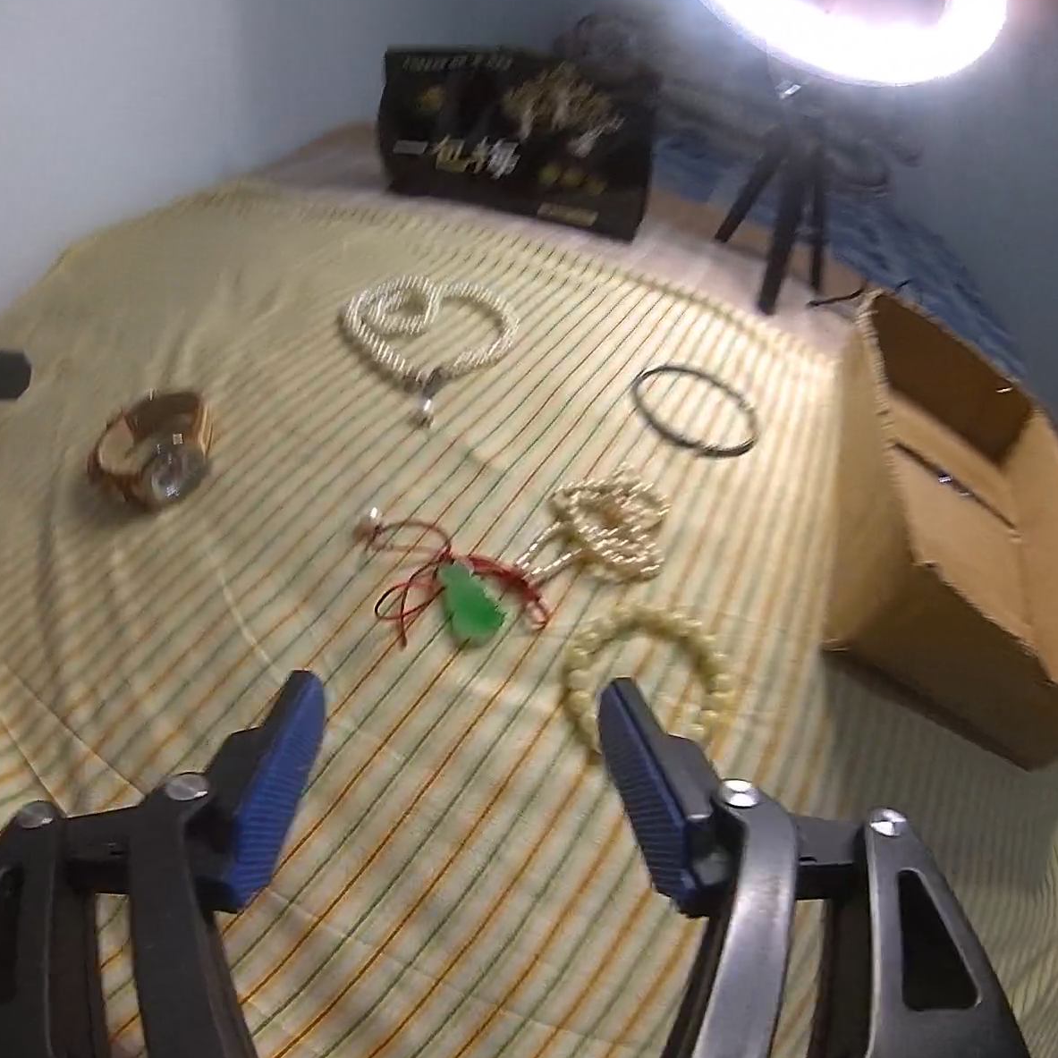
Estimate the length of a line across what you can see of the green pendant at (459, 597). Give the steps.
Physical span ≈ 3.1 cm
Opposite edges: (438, 570), (490, 639)
Span in the image = √((490 − 438)² + (639 − 570)²) = 86 px
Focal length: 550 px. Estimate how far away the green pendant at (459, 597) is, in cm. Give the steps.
Depth = focal length × physical span / span in the image = 550 × 3.1 / 86 = 19.8 cm
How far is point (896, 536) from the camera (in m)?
0.138
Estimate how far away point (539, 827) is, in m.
0.145
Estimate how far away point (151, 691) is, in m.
0.165
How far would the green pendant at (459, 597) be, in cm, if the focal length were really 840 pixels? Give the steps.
Depth = focal length × physical span / span in the image = 840 × 3.1 / 86 = 30.3 cm
